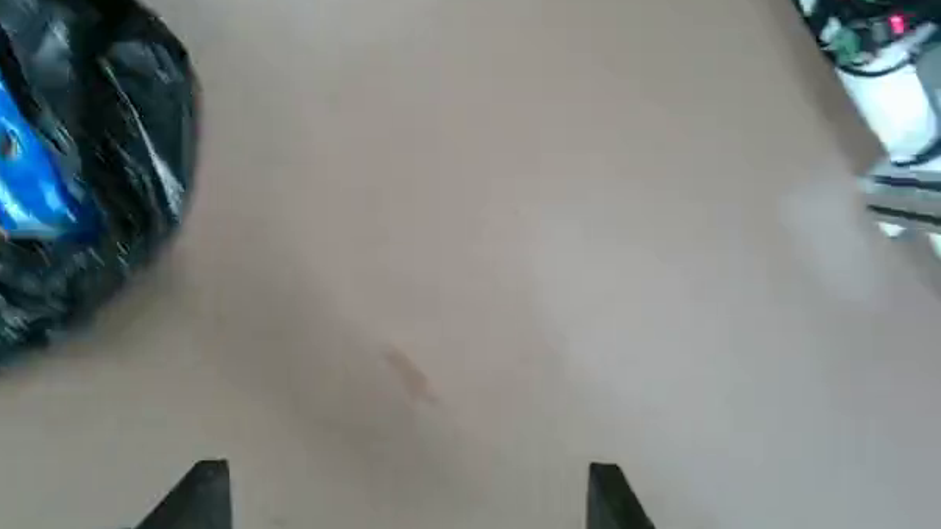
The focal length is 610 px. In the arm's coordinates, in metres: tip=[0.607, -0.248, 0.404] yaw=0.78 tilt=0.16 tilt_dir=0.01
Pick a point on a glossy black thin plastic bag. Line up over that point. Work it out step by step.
Glossy black thin plastic bag: at (95, 71)
Going straight down, the gripper lands at: (392, 227)
Error right in the picture: about -0.213 m
Error up in the picture: about 0.130 m
Picture right, in the arm's axes = (cos(yaw), sin(yaw)) = (cos(0.78), sin(0.78)) = (0.711, 0.703)
Picture up, in the arm's axes = (-sin(yaw), cos(yaw)) = (-0.703, 0.711)
Move = error right * picture right + error up * picture up = -0.213 * (0.711, 0.703) + 0.130 * (-0.703, 0.711) = (-0.243, -0.057) m
Goal = tip + move = (0.607, -0.248) + (-0.243, -0.057) = (0.364, -0.305) m
Distance to move = sqrt((-0.243)^2 + (-0.057)^2) = 0.250 m
Already lined up (within 0.02 m)? 0.250 >= 0.02, so no
